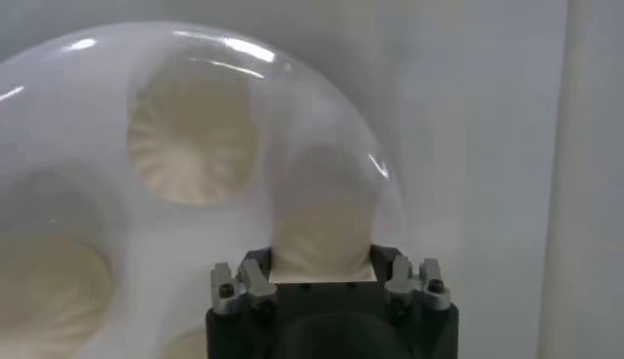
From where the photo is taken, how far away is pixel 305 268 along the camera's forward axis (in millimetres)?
239

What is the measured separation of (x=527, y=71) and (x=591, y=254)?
8.03 inches

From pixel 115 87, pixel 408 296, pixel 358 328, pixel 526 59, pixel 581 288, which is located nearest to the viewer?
pixel 358 328

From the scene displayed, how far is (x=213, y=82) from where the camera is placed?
234 mm

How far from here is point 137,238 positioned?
0.218 meters

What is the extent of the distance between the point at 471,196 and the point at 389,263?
0.442 feet

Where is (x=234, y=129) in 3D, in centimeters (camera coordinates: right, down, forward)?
(-5.6, -3.9, 22.5)

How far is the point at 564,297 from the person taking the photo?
0.332 meters

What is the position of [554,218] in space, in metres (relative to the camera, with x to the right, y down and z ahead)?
(0.239, 0.033, 0.317)

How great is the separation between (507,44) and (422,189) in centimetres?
15.0

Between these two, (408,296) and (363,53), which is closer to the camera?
(408,296)

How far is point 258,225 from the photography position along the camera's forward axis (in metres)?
0.255

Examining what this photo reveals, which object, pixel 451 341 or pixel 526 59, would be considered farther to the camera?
pixel 526 59

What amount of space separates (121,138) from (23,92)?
0.052m

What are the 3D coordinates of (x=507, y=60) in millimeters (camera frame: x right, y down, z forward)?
(172, -110, 283)

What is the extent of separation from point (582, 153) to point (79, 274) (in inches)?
17.02

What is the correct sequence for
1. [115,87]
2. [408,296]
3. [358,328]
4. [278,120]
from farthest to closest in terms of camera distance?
[278,120] → [115,87] → [408,296] → [358,328]

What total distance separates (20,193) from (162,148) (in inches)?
3.30

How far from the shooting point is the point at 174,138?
0.225 meters

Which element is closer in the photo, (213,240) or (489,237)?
(213,240)

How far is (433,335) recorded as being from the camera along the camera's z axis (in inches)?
5.42

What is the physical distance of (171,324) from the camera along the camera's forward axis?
0.763 ft

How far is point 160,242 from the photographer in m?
0.222
